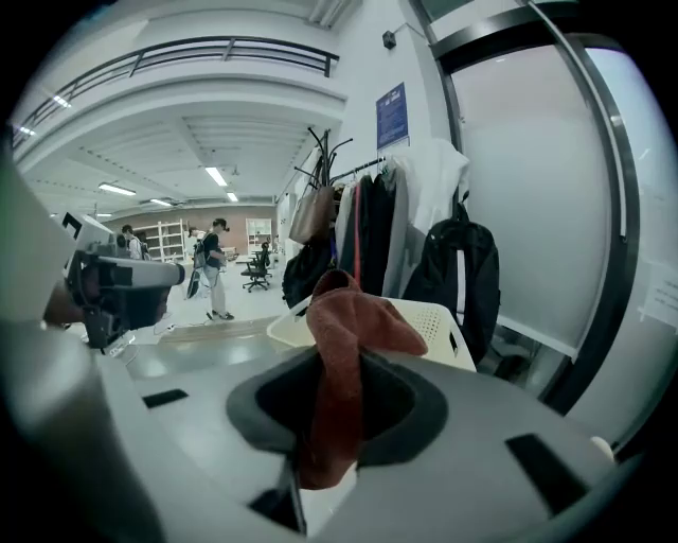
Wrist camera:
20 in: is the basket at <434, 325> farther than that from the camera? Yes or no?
no
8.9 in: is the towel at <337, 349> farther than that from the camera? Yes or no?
no
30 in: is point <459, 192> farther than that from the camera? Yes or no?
no
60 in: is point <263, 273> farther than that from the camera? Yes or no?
yes
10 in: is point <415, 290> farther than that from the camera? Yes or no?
yes
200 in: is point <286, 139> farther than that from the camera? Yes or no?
no
